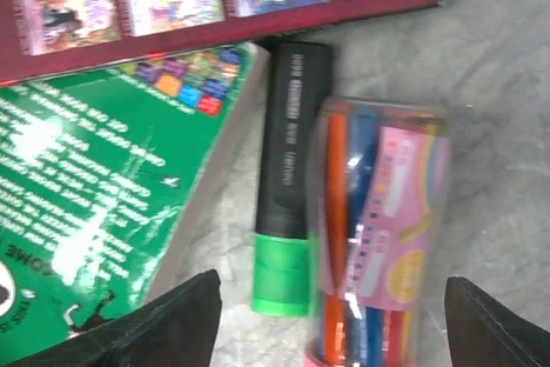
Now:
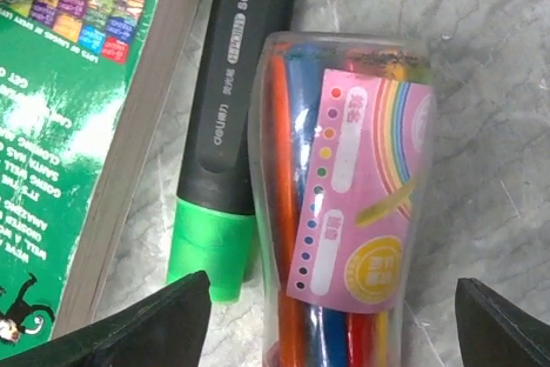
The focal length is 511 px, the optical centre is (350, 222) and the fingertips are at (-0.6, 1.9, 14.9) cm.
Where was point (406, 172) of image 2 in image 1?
[434, 202]
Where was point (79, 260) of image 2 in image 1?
[157, 279]
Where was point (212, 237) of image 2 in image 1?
[290, 262]
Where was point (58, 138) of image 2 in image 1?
[150, 174]
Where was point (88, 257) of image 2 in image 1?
[163, 276]
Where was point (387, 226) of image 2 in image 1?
[418, 243]
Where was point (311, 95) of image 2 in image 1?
[365, 145]
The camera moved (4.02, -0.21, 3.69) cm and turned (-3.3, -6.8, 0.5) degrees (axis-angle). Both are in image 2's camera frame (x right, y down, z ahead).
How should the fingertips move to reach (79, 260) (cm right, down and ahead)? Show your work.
In image 1: (157, 279)
Lens distortion: small
With the camera's turn undone = (157, 279) rotated by (3.3, 6.8, -0.5) degrees = (225, 249)
Disparity in x = 225 − 79 = 146 px
Pixels from centre = 225 − 350 = -125 px
Depth = (focal length × move right − pixels from centre × move ahead) / disparity = (511 × 4.02 − (-125) × 3.69) / 146 = (2054.22 − (-461.25)) / 146 = 2515.47 / 146 = 17.2 cm
Right of the camera = (x − centre x) × depth / focal length = (79 − 350) × 17.2 / 511 = -9.1 cm
Down from the camera = (y − centre y) × depth / focal length = (260 − 222) × 17.2 / 511 = 1.3 cm
From the fingertips = (right, down, depth) − fingertips = (-9.1, 1.3, 17.2) − (-0.6, 1.9, 14.9) = (-8.5, -0.6, 2.3) cm
Is that point where the fingertips would close? no
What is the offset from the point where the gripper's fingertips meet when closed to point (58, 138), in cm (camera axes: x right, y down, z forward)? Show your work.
In image 1: (150, 174)
Lens distortion: small
With the camera's turn undone = (150, 174) rotated by (3.3, 6.8, -0.5) degrees = (216, 148)
Disparity in x = 216 − 58 = 158 px
Pixels from centre = 216 − 350 = -134 px
Depth = (focal length × move right − pixels from centre × move ahead) / disparity = (511 × 4.02 − (-134) × 3.69) / 158 = (2054.22 − (-494.46)) / 158 = 2548.68 / 158 = 16.1 cm
Right of the camera = (x − centre x) × depth / focal length = (58 − 350) × 16.1 / 511 = -9.2 cm
Down from the camera = (y − centre y) × depth / focal length = (138 − 222) × 16.1 / 511 = -2.6 cm
From the fingertips = (right, down, depth) − fingertips = (-9.2, -2.6, 16.1) − (-0.6, 1.9, 14.9) = (-8.6, -4.5, 1.2) cm
Is that point where the fingertips would close? no
